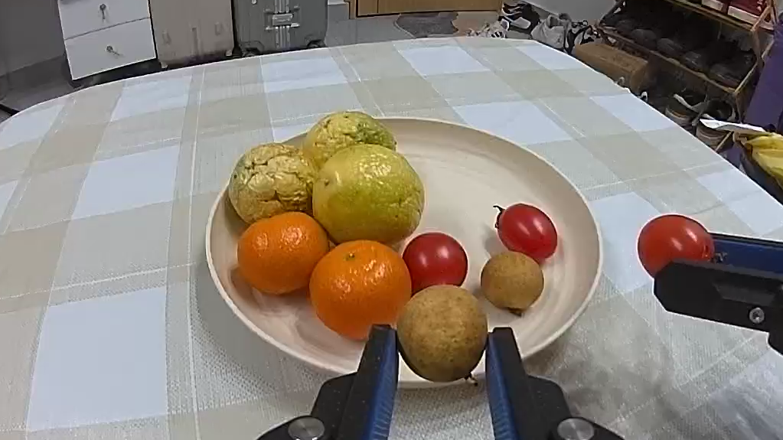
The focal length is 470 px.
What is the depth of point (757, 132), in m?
0.876
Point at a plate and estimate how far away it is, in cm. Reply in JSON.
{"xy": [575, 227], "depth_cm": 30.2}
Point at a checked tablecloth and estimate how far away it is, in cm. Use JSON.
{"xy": [94, 318], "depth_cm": 22.3}
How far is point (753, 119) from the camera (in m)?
1.404
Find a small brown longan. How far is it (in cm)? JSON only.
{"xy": [441, 331], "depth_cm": 12.2}
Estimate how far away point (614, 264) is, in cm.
30.7
